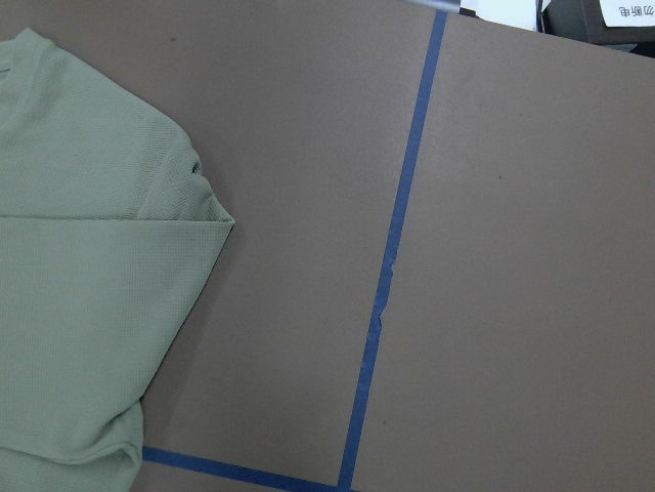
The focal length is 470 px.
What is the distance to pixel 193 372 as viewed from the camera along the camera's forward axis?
1.174 ft

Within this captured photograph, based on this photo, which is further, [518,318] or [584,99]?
[584,99]

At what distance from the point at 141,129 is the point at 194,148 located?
0.148 feet

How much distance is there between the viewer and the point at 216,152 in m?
0.385

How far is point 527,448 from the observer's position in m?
0.360

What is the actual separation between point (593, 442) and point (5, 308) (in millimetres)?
459

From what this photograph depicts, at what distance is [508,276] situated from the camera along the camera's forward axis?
379 mm

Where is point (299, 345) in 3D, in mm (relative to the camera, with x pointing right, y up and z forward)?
(-23, -78, 365)

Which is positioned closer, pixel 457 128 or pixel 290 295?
pixel 290 295

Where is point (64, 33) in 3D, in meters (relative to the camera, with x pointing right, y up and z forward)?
(-0.220, 0.176, 0.394)

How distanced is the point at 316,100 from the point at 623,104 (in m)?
0.264

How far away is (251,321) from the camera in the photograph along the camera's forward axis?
1.200ft

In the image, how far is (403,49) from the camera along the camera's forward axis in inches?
15.88

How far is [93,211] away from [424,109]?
0.922 feet

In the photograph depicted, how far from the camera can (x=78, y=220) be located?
1.216 ft

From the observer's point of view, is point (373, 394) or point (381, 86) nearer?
point (373, 394)

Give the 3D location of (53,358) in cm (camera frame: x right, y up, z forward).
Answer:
(-20.3, -8.4, 34.9)

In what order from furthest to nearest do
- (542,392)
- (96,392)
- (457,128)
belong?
(457,128) → (542,392) → (96,392)

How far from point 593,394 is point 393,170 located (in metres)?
0.235

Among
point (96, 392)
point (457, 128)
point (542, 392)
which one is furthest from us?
point (457, 128)

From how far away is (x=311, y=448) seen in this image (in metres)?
0.353

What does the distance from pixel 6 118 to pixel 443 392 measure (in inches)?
16.13

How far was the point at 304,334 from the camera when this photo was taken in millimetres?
366
